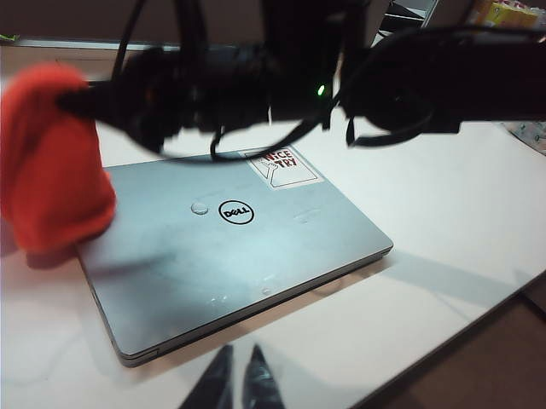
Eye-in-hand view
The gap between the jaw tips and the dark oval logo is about 0.349 m.
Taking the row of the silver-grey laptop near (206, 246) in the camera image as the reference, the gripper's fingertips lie below it.
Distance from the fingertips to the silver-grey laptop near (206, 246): 0.302 m.
